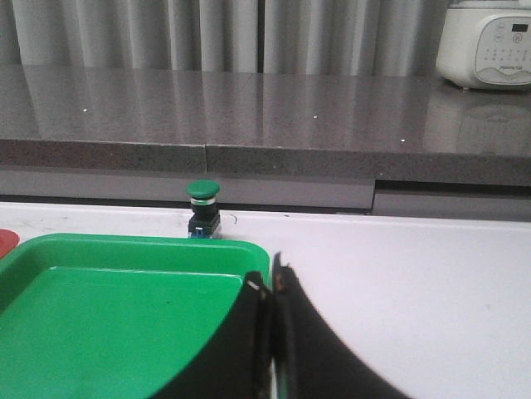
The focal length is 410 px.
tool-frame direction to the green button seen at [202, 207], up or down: down
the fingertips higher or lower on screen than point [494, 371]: higher
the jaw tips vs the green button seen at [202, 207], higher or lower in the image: lower
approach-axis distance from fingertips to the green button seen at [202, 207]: 32cm
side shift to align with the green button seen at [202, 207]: left: 7cm
